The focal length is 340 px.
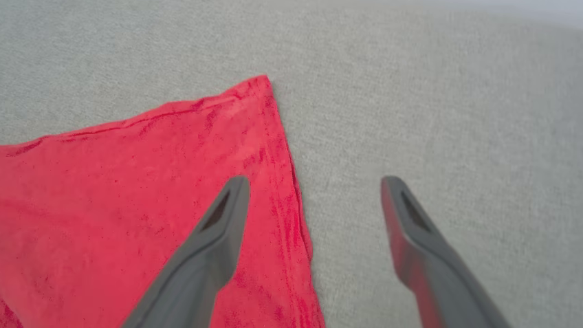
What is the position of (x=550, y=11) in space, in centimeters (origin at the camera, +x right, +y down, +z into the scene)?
(38.5, -22.8, 46.7)

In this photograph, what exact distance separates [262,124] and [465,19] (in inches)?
9.53

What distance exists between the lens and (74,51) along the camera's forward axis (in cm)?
35.1

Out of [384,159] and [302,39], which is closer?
[384,159]

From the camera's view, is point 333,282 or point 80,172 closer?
point 333,282

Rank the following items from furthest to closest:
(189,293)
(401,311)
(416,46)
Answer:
(416,46) > (401,311) > (189,293)

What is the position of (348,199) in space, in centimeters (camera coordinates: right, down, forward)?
(4.2, 2.6, 24.5)

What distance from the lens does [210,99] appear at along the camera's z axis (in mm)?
296

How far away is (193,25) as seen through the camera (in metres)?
0.354

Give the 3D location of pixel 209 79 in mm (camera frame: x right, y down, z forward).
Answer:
(-75, -78, 312)

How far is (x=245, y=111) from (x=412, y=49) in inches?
6.69

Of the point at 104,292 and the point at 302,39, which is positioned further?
the point at 302,39

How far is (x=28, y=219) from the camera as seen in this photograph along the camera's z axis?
0.845ft

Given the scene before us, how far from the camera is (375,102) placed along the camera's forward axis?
0.282 m

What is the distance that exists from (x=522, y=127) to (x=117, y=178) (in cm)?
32.9

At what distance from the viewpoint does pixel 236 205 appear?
0.095m

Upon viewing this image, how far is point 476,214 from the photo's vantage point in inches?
9.15

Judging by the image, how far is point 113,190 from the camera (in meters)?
0.265

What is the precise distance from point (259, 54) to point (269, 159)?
4.65 inches

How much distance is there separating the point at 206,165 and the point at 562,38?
0.365 metres

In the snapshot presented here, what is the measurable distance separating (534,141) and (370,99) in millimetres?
136

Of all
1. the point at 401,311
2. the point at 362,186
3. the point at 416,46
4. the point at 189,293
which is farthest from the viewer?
the point at 416,46

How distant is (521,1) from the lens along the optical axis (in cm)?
47.1
